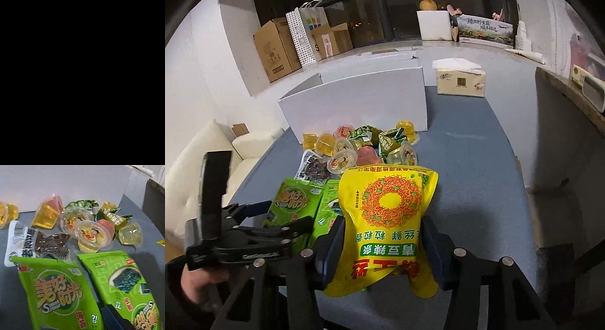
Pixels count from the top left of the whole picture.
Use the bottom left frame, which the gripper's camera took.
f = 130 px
viewer distance to the spot at (136,197) (centimetres) ... 67.2
distance the spot at (57,321) to the green foil seaweed packet at (63,312) (centimetres) ... 0.9
camera-nearest of the spot at (142,263) and the spot at (57,321) ... spot at (57,321)
